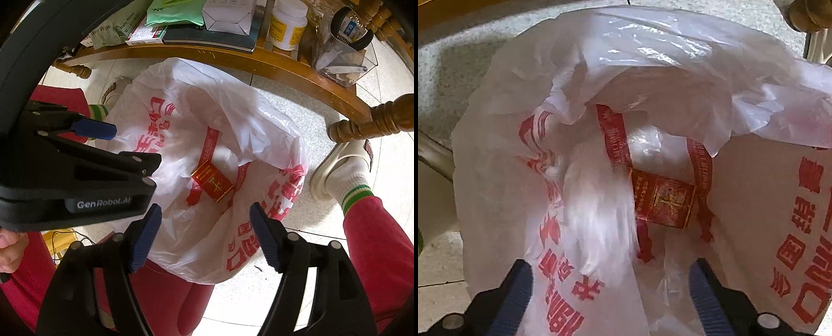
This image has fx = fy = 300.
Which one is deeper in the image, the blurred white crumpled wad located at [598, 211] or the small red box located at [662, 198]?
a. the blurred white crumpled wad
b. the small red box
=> b. the small red box
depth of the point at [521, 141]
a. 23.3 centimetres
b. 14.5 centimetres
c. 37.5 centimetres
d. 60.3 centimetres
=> b. 14.5 centimetres
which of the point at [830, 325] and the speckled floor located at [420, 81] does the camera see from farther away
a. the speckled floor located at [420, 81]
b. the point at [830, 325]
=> b. the point at [830, 325]
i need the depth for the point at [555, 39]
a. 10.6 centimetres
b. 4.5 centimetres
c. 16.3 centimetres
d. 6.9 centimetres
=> a. 10.6 centimetres
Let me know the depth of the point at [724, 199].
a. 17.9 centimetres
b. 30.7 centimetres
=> b. 30.7 centimetres
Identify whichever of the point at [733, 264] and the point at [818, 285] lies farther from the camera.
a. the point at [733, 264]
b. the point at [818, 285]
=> a. the point at [733, 264]
